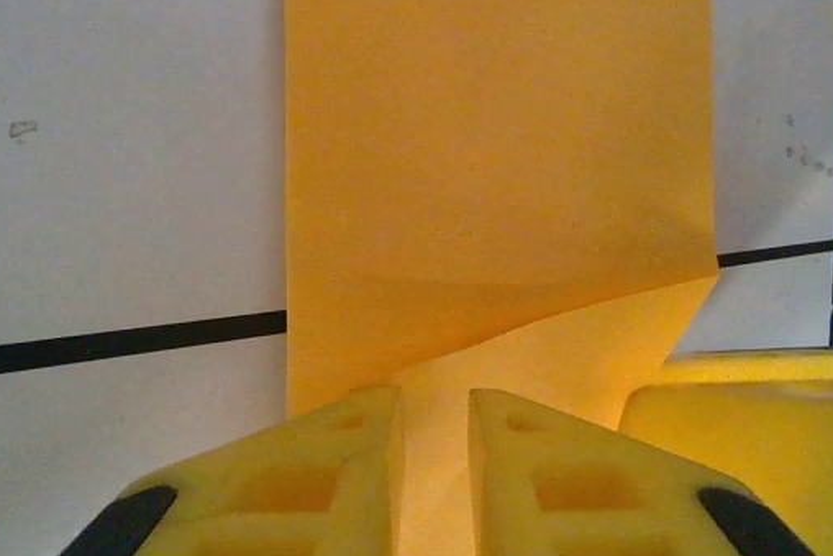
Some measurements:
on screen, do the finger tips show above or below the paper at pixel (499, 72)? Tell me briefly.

In the picture, the finger tips are below the paper at pixel (499, 72).

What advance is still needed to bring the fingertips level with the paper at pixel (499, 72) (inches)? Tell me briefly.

The approach depth from the fingertips to the paper at pixel (499, 72) is about 2.3 in.

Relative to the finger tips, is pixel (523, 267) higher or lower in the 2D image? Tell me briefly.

Pixel (523, 267) is higher in the 2D image.

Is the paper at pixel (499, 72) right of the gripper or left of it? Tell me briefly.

To center on the paper at pixel (499, 72), the arm must translate right.

